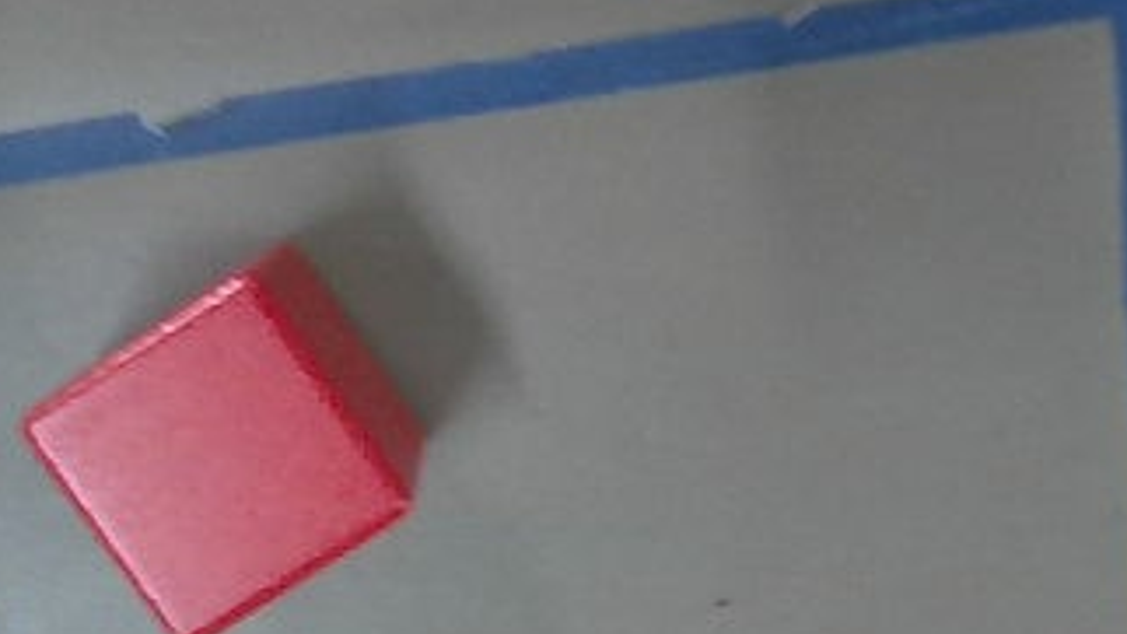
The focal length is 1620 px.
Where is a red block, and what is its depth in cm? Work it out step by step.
Pixel: (239, 446)
Opposite edges: (155, 330), (314, 569)
Size in pixels = sqrt((314 - 155)^2 + (569 - 330)^2) = 287 px
Real size: about 4.8 cm
Depth = focal length * real size / size in pixels = 1620 * 4.8 / 287 = 27.1 cm
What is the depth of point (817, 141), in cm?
31.0
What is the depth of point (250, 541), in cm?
27.5
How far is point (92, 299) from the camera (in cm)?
31.4
